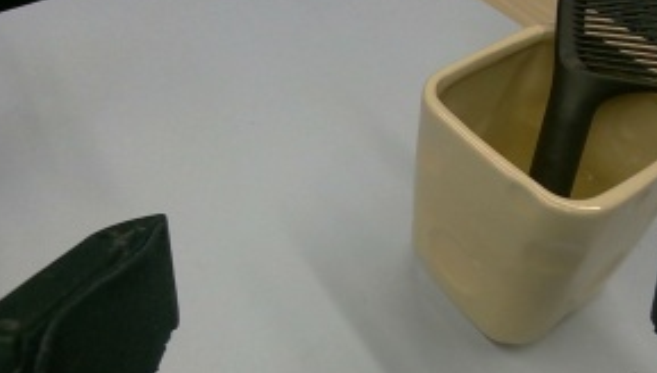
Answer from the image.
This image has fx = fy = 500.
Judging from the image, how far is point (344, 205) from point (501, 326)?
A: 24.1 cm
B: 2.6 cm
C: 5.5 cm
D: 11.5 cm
D
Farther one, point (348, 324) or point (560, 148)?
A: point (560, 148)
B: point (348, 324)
B
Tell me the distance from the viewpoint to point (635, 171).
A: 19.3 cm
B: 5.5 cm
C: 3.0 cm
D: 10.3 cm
A
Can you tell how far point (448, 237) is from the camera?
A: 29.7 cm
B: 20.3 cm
B
